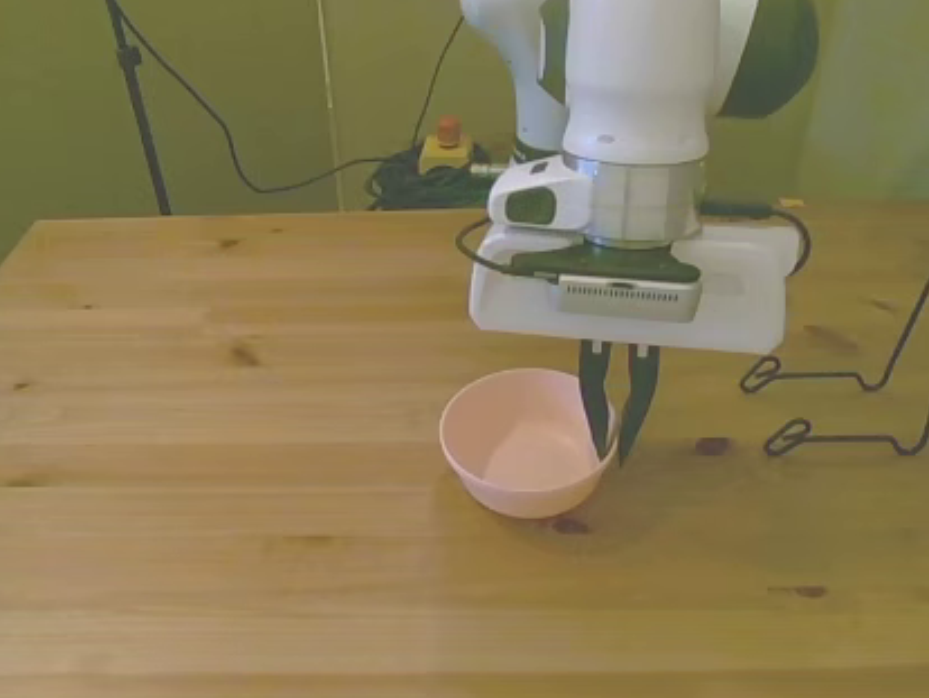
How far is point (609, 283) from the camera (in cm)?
55.9
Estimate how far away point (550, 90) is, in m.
0.562
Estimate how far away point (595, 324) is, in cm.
57.0
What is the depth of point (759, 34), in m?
0.551
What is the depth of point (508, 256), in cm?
56.7
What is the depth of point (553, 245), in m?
0.546
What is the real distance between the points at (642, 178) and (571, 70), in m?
0.074
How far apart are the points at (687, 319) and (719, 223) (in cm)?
6.3
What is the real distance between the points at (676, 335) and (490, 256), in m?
0.127
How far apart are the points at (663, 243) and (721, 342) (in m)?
0.083
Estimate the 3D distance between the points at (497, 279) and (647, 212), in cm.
11.1
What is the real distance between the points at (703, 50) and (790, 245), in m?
0.135
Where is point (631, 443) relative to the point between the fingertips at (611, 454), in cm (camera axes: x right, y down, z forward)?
1.0, -1.1, -1.9
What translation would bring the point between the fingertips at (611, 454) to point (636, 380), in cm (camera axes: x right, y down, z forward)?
0.9, -5.6, -3.7
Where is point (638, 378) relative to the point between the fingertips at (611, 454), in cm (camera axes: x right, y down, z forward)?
1.0, -5.8, -3.8
